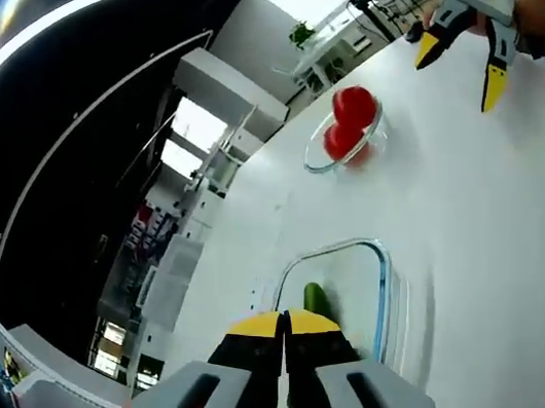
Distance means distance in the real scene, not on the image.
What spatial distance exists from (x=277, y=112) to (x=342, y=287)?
13.165 ft

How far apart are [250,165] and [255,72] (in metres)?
4.153

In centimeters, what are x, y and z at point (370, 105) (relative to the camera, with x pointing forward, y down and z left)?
(26.5, -14.1, -13.9)

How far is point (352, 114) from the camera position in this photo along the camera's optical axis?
270 mm

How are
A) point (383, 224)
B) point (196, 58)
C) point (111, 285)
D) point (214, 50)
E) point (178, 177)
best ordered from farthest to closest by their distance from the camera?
1. point (178, 177)
2. point (111, 285)
3. point (214, 50)
4. point (196, 58)
5. point (383, 224)

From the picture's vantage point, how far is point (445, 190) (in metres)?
0.180

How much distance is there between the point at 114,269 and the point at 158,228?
200.2 cm

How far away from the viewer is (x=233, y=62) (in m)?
4.034

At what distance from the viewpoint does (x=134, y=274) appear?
4.917 metres

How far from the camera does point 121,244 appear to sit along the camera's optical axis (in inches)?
197.64

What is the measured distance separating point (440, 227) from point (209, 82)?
4.204 m

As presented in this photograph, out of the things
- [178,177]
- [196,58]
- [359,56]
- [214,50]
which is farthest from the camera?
[178,177]

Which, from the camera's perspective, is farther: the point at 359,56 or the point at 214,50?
the point at 214,50

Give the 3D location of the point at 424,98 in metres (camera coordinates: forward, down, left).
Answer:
(0.264, -0.176, -0.249)

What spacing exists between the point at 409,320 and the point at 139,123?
505.3cm

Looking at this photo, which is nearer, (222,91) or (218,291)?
(218,291)

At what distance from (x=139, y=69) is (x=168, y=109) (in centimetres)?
271.1

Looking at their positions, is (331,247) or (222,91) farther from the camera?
(222,91)

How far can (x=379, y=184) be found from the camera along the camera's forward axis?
0.276 meters

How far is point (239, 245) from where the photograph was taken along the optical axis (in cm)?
60.1

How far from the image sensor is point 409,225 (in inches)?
8.08

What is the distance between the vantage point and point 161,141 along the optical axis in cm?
599.1

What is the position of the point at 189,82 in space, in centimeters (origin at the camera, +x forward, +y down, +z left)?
(354.0, -234.5, 163.5)
